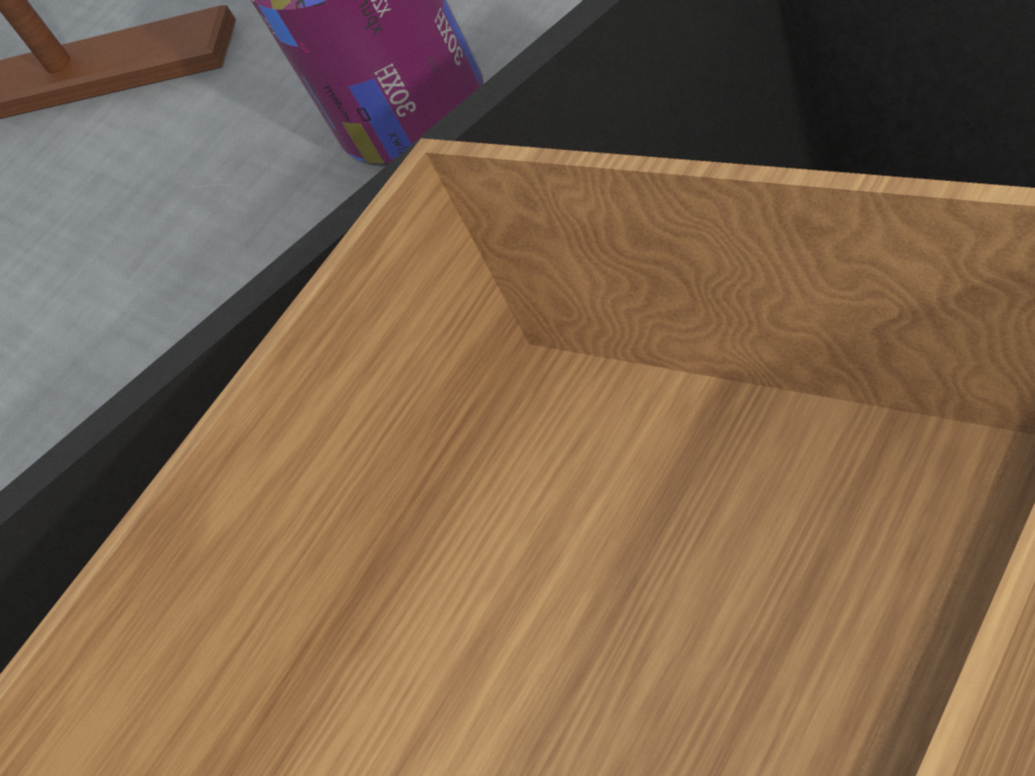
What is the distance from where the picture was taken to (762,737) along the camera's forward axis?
0.928 feet

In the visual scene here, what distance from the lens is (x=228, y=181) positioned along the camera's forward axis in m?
0.590

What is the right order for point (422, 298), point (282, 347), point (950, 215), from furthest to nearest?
point (422, 298) → point (282, 347) → point (950, 215)

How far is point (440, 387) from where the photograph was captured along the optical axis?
0.357 m

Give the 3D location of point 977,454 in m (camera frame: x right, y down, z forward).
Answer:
(0.094, 0.014, 0.307)

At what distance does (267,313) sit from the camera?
36.1 cm

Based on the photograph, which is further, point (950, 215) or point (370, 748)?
point (370, 748)

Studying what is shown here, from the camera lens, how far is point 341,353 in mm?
328

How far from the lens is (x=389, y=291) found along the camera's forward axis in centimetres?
33.7

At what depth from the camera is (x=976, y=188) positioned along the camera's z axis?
0.266m

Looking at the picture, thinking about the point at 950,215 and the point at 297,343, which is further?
the point at 297,343

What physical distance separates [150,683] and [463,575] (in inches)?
2.90

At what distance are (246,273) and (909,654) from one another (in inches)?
13.17

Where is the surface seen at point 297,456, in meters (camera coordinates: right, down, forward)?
(-0.047, 0.015, 0.323)

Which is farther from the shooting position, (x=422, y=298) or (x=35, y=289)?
(x=35, y=289)

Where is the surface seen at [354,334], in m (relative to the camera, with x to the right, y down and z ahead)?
(-0.036, -0.012, 0.331)

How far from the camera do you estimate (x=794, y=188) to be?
0.936 ft

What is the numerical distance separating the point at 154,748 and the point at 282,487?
2.31 inches

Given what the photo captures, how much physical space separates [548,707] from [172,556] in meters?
0.081

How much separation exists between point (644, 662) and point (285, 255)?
13.4 cm

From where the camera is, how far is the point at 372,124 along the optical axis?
0.538 m

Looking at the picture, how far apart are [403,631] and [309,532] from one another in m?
0.030

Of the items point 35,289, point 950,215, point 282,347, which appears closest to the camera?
point 950,215
